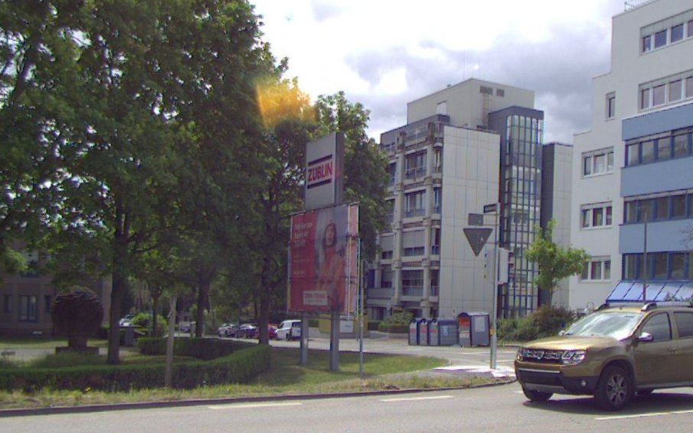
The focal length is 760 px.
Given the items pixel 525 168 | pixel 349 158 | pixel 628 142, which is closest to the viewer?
pixel 349 158

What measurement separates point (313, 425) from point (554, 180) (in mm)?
68856

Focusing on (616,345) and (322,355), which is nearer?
(616,345)

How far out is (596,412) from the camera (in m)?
10.3

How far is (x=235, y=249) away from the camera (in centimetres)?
2739

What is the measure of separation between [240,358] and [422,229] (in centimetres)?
4993

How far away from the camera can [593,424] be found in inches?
361

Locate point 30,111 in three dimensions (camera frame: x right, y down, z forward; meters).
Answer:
(-7.20, -2.27, 17.59)

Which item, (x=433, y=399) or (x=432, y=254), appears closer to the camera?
(x=433, y=399)

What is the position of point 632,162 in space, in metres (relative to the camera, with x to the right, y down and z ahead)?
(18.77, -3.32, 50.16)

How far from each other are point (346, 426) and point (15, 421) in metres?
3.99

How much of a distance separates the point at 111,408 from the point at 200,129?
18.1 meters

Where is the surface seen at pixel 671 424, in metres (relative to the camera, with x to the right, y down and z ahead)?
(4.13, 2.54, 9.38)

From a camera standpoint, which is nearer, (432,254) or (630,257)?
(630,257)

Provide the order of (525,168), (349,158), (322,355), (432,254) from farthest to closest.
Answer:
(525,168), (432,254), (349,158), (322,355)

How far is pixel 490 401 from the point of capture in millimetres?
11584

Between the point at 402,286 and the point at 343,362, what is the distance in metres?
50.3

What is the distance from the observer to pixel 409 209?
72.1 meters

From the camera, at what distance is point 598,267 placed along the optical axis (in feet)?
175

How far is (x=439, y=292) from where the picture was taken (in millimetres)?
67114

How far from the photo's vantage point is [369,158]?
1231 inches

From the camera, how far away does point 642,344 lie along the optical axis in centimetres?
1175

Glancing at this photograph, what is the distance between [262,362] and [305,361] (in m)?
1.44
